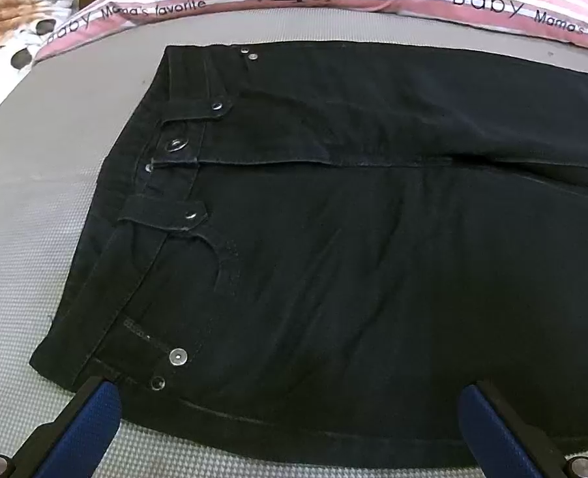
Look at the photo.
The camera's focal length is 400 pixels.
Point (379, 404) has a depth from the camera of 182 millimeters.
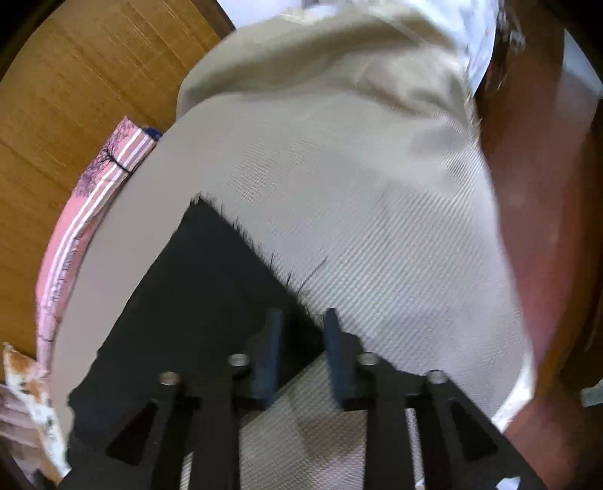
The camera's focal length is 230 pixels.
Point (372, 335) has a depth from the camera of 105 millimeters.
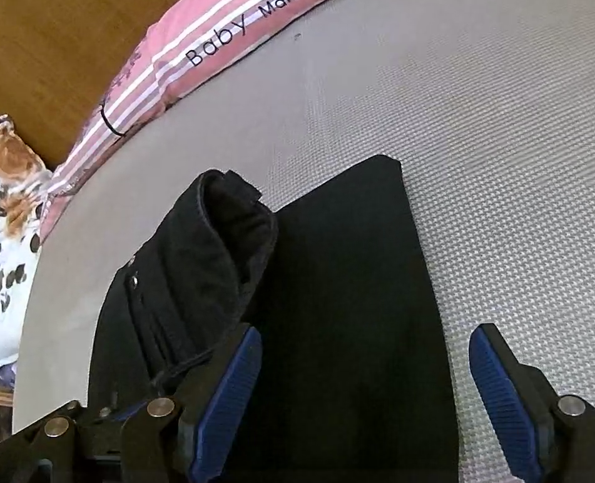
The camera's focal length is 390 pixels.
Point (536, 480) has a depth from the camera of 55 millimeters.
